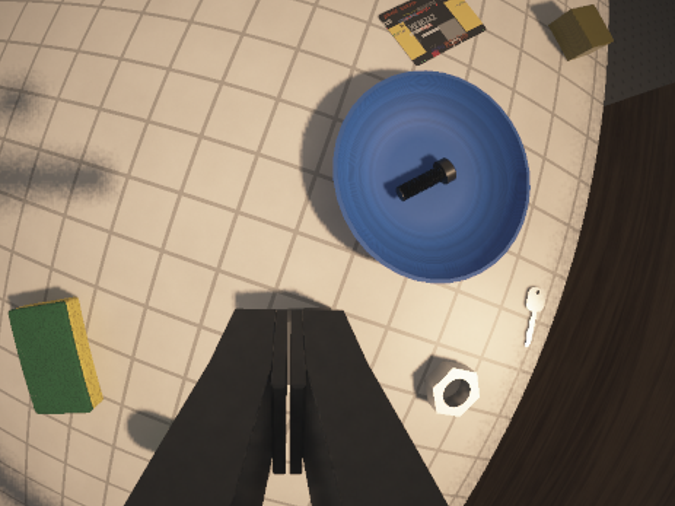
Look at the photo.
The straight-line distance between the bowl at (410, 148) and the nut at (462, 392) is 7.8 in.
From where the picture was taken, the key at (534, 306) is about 12.5 in away.
The block at (580, 31) and pixel (5, 143) are 20.3 in apart.
The depth gap between the sponge at (56, 356) and the farther pixel (601, 280) is 16.8 in.
In camera coordinates, the card at (432, 24) has a depth of 11.5 in.
